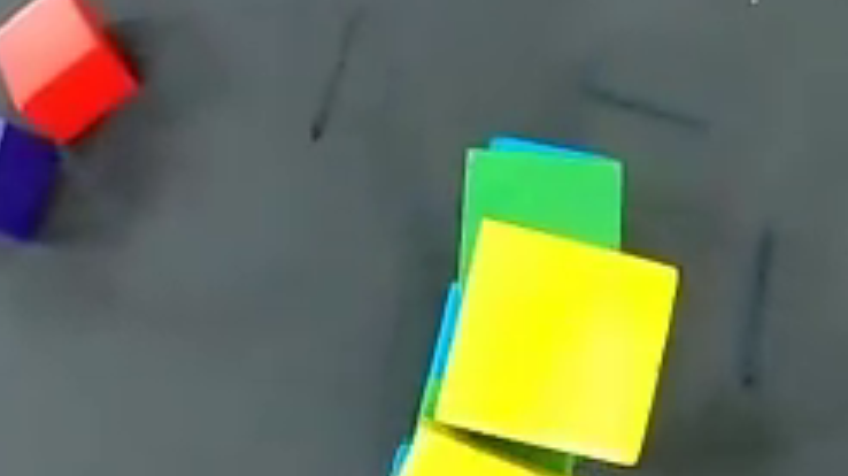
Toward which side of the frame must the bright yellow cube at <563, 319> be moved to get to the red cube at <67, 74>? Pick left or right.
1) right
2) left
2
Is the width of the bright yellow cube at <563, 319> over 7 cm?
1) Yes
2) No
2
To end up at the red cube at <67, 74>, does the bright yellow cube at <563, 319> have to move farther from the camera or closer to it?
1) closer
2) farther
2
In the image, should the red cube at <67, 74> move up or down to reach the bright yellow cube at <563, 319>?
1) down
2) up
1
